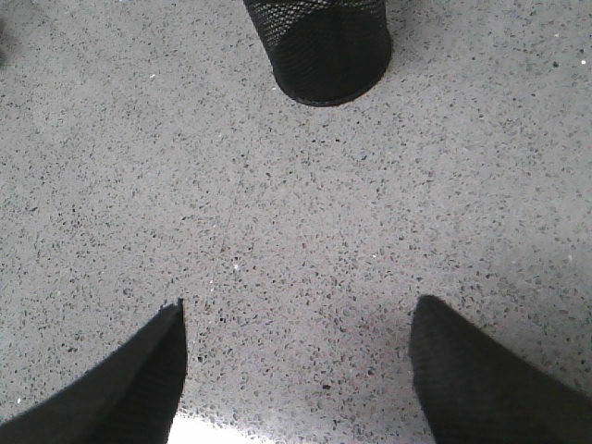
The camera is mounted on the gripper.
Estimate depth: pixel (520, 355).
22.0 cm

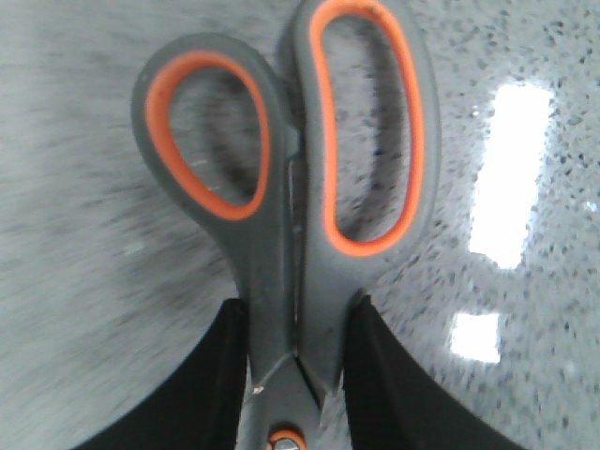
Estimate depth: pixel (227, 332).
9.5 cm

